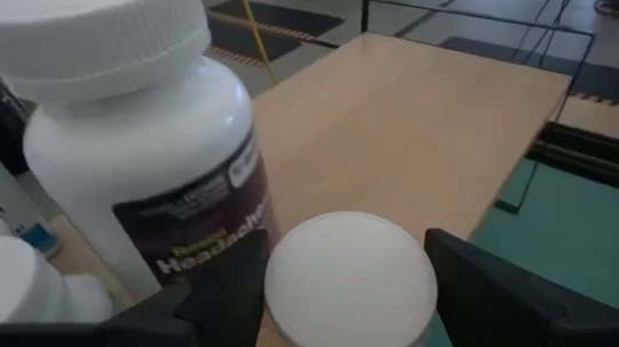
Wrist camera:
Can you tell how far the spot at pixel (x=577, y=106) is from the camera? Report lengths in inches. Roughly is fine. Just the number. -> 19
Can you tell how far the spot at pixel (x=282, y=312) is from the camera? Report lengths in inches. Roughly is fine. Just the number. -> 3
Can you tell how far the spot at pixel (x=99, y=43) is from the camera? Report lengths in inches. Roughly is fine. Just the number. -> 3
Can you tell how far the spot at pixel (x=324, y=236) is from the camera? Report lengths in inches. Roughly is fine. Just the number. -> 4
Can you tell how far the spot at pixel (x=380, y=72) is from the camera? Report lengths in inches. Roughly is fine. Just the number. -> 13
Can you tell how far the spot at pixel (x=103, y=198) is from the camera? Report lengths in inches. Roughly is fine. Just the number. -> 4
